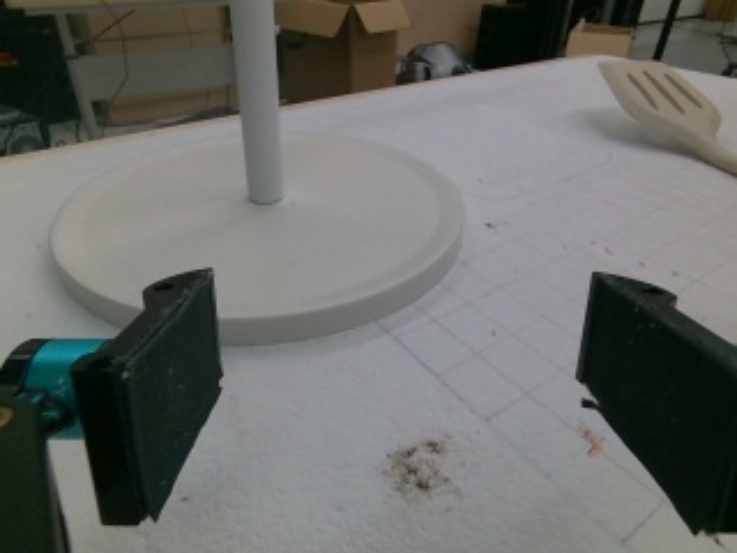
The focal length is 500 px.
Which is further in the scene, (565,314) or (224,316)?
(565,314)

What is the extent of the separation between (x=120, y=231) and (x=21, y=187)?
11.7cm

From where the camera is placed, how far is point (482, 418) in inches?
6.48

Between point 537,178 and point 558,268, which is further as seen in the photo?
point 537,178

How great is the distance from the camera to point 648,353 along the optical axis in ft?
0.279

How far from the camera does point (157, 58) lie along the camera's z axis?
5.782 feet

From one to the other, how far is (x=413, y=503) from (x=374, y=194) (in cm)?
17.5

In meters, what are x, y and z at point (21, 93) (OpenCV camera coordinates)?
(-1.575, -0.833, 2.198)

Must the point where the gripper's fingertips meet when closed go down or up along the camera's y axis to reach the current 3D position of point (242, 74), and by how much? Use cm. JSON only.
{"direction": "up", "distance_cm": 9.9}

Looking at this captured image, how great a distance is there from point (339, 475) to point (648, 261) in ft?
0.616

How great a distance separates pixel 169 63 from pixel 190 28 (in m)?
0.428

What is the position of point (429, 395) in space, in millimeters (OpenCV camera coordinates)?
(21, 41, 173)

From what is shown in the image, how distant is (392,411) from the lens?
6.55 inches

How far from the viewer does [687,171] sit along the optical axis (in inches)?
13.45

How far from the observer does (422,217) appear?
25.7 cm

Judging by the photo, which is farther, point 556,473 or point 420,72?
point 420,72

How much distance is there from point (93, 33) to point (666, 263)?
94.91 inches

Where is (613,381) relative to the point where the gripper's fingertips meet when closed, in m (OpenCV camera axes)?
(0.041, 0.012, -0.018)

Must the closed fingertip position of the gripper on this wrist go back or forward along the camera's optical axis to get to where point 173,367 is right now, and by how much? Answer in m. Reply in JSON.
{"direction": "back", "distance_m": 0.034}

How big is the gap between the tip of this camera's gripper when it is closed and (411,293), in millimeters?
102

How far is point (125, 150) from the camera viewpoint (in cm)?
35.2

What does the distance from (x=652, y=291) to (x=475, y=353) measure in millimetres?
99

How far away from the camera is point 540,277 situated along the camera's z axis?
0.233 meters

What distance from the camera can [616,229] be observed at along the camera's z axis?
10.76 inches

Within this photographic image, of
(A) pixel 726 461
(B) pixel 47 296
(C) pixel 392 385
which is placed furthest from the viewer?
(B) pixel 47 296

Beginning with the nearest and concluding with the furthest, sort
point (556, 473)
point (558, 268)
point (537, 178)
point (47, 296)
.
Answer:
1. point (556, 473)
2. point (47, 296)
3. point (558, 268)
4. point (537, 178)

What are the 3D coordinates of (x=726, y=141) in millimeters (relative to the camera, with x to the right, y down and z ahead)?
(276, -104, 392)
